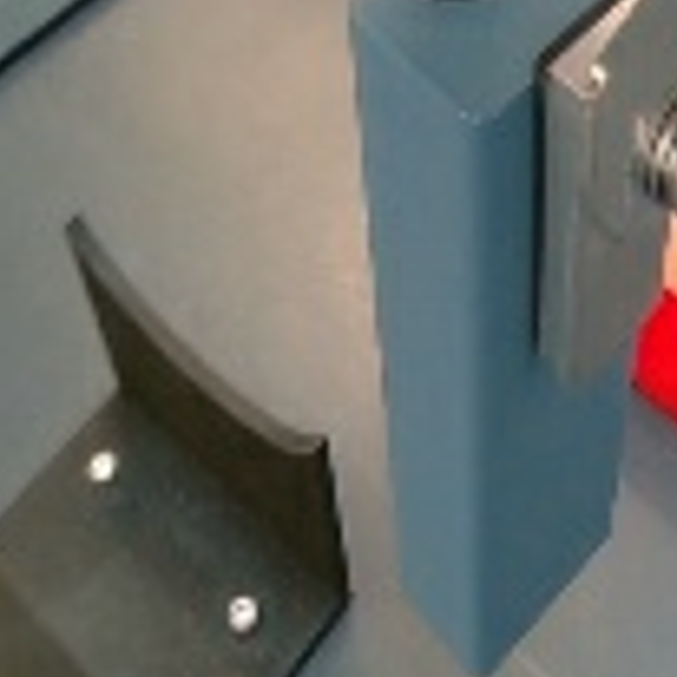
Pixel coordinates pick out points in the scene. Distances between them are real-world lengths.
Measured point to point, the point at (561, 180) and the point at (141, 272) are 35.8 cm apart.
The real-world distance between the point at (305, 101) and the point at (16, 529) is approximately 20.7 cm.
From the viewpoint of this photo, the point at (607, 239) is 12.9 cm away.
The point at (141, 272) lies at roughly 46.4 cm from the camera.
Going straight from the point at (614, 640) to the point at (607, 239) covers 24.9 cm.
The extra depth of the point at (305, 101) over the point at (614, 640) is 15.8 cm.
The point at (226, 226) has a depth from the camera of 47.3 cm.
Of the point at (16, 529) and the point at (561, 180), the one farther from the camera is the point at (16, 529).
